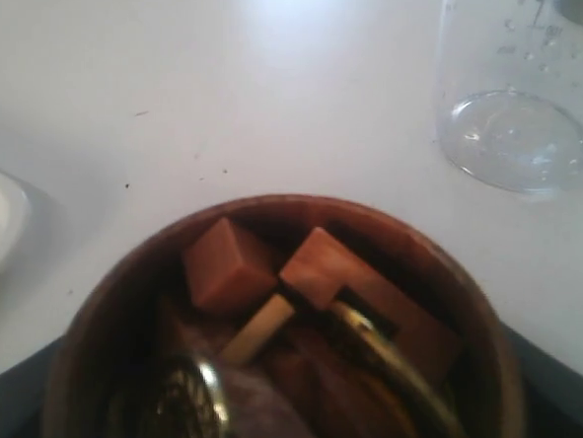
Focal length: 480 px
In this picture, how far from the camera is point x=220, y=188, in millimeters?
I'd say 188 mm.
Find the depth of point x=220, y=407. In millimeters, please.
About 71 mm from the camera.
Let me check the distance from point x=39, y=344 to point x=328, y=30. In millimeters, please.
Around 200 mm, point to point.
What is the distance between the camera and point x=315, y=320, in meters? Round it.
0.09 m.
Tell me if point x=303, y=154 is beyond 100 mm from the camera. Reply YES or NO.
YES
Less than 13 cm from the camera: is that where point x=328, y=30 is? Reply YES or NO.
NO
